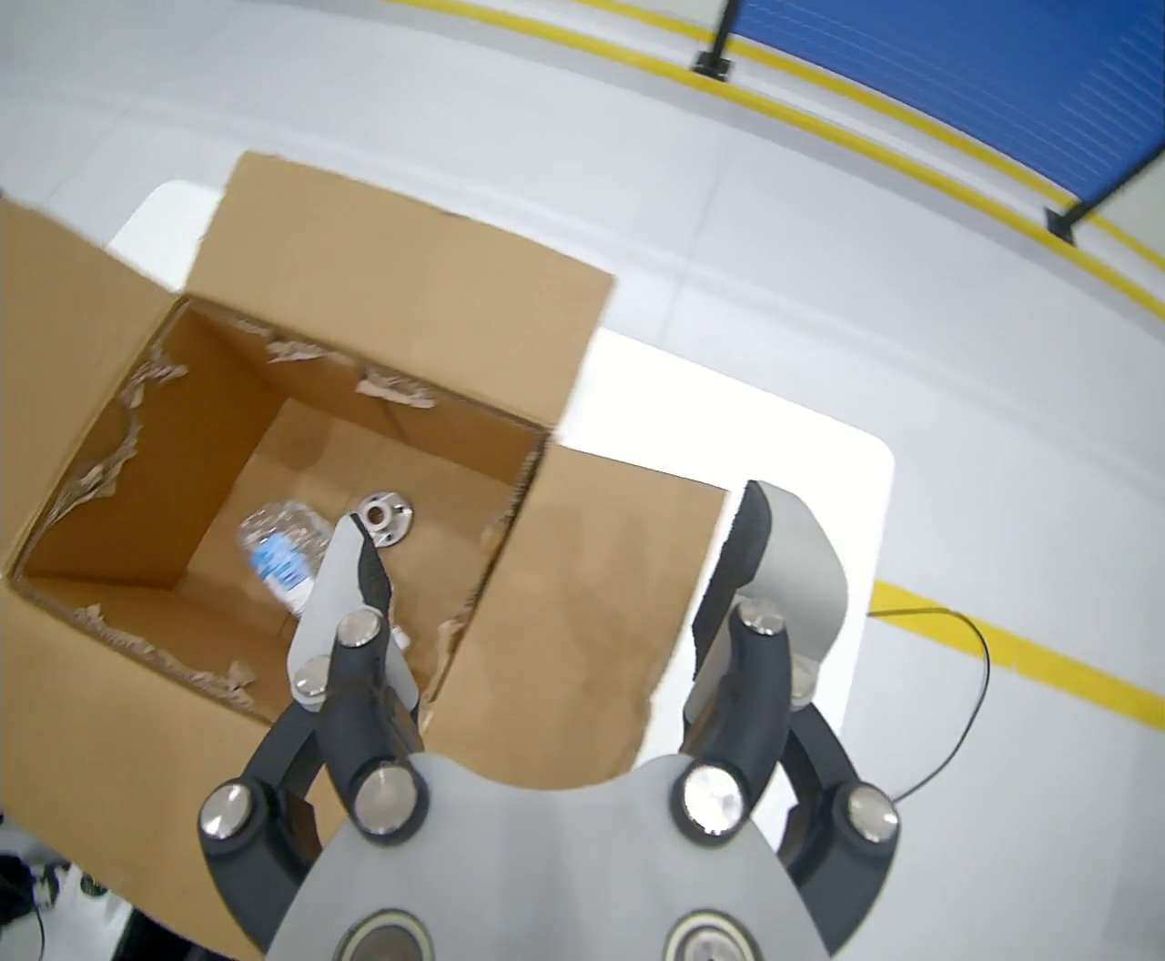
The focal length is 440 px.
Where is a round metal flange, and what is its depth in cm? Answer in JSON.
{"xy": [386, 515], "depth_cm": 42.0}
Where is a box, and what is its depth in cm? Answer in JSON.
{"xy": [349, 341], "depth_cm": 30.9}
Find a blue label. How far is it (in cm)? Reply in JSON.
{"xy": [277, 559], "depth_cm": 37.2}
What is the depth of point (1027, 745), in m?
0.986
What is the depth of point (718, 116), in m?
1.556
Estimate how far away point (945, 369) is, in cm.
132.9
